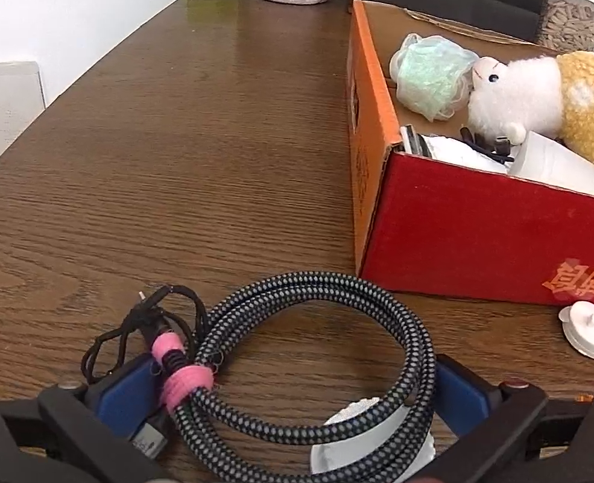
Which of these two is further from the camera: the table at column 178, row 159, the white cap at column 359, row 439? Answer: The table
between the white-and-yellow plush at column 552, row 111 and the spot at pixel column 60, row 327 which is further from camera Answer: The white-and-yellow plush at column 552, row 111
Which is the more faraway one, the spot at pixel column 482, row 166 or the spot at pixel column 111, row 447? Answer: The spot at pixel column 482, row 166
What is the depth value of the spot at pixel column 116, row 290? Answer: 18.3 centimeters
